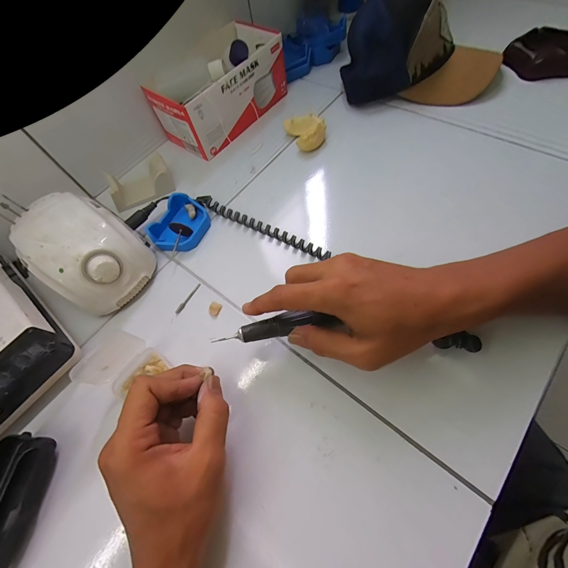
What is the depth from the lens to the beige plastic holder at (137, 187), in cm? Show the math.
Edge pixels: (111, 196), (170, 170)
True size across the view ≈ 9.5 cm
Size in the image = √((170 − 111)² + (196 − 170)²) = 64 px
Focal length ≈ 280 px
Distance = focal length × true size ÷ size in the image = 280 × 9.5 ÷ 64 = 41.6 cm
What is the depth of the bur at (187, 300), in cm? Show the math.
Edge pixels: (199, 283), (175, 314)
True size across the view ≈ 4.7 cm
Size in the image = √((199 − 175)² + (314 − 283)²) = 39 px
Distance = focal length × true size ÷ size in the image = 280 × 4.7 ÷ 39 = 33.7 cm
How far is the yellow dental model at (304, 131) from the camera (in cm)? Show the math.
Edge pixels: (283, 127), (326, 127)
True size across the view ≈ 6.5 cm
Size in the image = 326 − 283 = 43 px
Distance = focal length × true size ÷ size in the image = 280 × 6.5 ÷ 43 = 42.3 cm
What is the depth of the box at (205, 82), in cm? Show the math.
Edge pixels: (161, 125), (282, 36)
True size across the view ≈ 23.6 cm
Size in the image = √((282 − 161)² + (125 − 36)²) = 150 px
Distance = focal length × true size ÷ size in the image = 280 × 23.6 ÷ 150 = 44.1 cm
